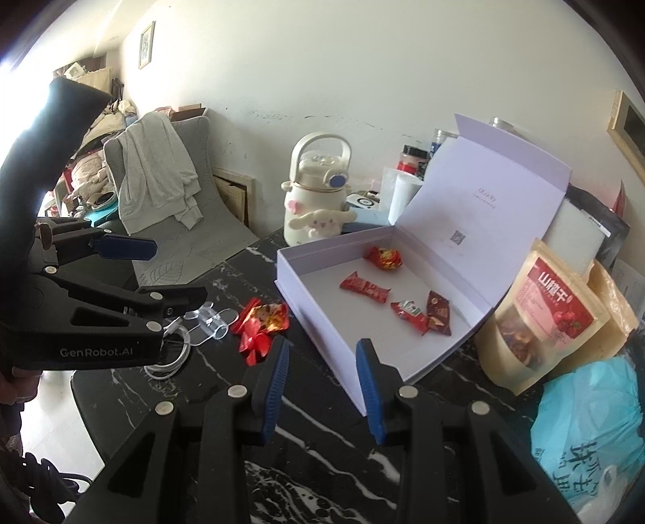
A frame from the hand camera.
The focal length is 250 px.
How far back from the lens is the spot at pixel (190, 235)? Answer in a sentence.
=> Along the camera's viewing axis, the spot at pixel (190, 235) is 82.9 centimeters out.
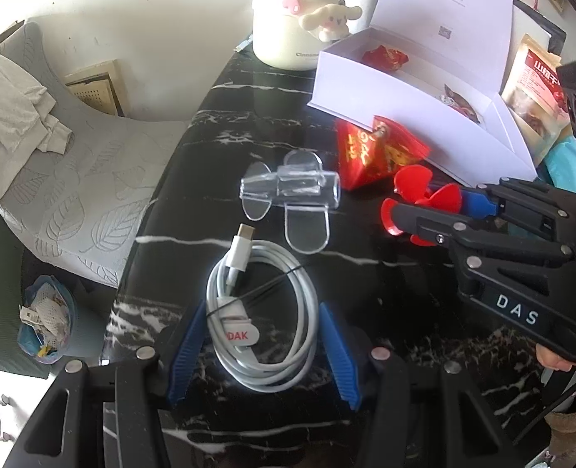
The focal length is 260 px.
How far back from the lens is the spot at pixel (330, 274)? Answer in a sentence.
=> Along the camera's viewing axis, the spot at pixel (330, 274) is 14.2 centimeters out.
